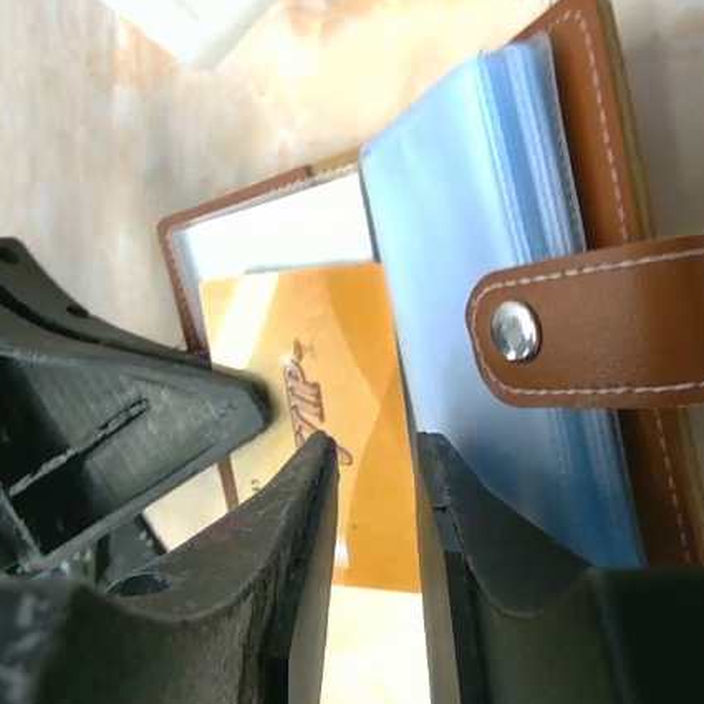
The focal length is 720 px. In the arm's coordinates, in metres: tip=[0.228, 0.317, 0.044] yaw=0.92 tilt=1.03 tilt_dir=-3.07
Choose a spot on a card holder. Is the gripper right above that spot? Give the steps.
Card holder: pixel (467, 174)
Where the gripper would land: (481, 417)
Offset right in the picture: about 0.026 m
Offset up in the picture: about 0.053 m
Picture right, in the arm's axes = (cos(yaw), sin(yaw)) = (cos(0.92), sin(0.92)) = (0.606, 0.796)
Picture up, in the arm's axes = (-sin(yaw), cos(yaw)) = (-0.796, 0.606)
Move = offset right * picture right + offset up * picture up = 0.026 * (0.606, 0.796) + 0.053 * (-0.796, 0.606) = (-0.026, 0.053) m
Goal = tip + move = (0.228, 0.317) + (-0.026, 0.053) = (0.202, 0.370) m
Distance to move = sqrt((-0.026)^2 + 0.053^2) = 0.059 m
Lined up (within 0.02 m)? 0.059 >= 0.02, so no
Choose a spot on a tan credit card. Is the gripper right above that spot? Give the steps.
Tan credit card: pixel (297, 323)
Where the gripper would land: (481, 417)
Offset right in the picture: about -0.039 m
Offset up in the picture: about 0.020 m
Picture right, in the arm's axes = (cos(yaw), sin(yaw)) = (cos(0.92), sin(0.92)) = (0.606, 0.796)
Picture up, in the arm's axes = (-sin(yaw), cos(yaw)) = (-0.796, 0.606)
Move = offset right * picture right + offset up * picture up = -0.039 * (0.606, 0.796) + 0.020 * (-0.796, 0.606) = (-0.040, -0.019) m
Goal = tip + move = (0.228, 0.317) + (-0.040, -0.019) = (0.188, 0.298) m
Distance to move = sqrt((-0.040)^2 + (-0.019)^2) = 0.044 m
Lined up (within 0.02 m)? 0.044 >= 0.02, so no
